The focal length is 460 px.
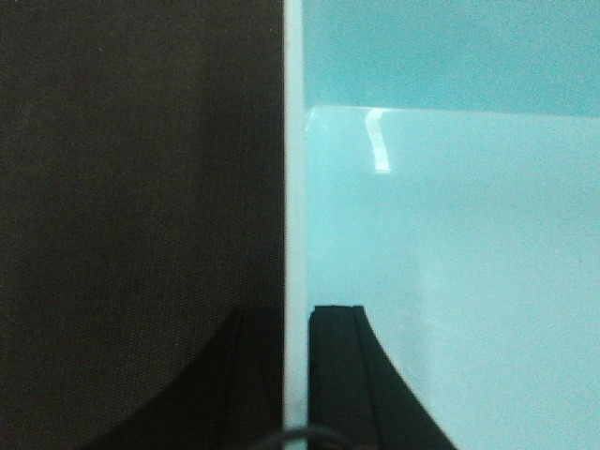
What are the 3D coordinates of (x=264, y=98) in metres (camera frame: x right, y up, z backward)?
(-0.015, 0.064, -0.285)

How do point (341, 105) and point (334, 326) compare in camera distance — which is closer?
point (334, 326)

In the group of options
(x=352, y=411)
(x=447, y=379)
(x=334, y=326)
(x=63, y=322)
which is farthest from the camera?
(x=63, y=322)

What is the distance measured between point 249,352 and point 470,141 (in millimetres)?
164

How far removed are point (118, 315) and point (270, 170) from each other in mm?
112

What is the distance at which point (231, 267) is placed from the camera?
0.247 meters

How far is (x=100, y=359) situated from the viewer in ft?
0.782

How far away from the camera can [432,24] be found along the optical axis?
17.6 centimetres

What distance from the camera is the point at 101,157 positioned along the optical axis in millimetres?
278

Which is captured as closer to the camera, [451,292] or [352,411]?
[352,411]

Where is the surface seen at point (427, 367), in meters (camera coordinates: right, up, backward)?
(0.055, -0.066, -0.186)

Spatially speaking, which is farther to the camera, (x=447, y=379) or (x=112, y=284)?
(x=112, y=284)

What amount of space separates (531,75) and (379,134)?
6.7 centimetres

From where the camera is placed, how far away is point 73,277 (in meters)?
0.255

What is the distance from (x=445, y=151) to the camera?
8.29 inches

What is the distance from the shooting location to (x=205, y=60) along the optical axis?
0.984 feet

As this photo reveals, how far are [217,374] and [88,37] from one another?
290mm

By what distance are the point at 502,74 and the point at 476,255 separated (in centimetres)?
7.7

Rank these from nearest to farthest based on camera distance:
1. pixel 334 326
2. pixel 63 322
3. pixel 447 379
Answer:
pixel 334 326 → pixel 447 379 → pixel 63 322

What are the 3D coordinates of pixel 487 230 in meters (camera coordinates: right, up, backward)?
(0.085, -0.011, -0.200)

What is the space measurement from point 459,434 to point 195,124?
0.212 meters

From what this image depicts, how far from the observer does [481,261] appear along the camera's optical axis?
0.645 feet

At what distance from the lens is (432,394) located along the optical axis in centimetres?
18.4
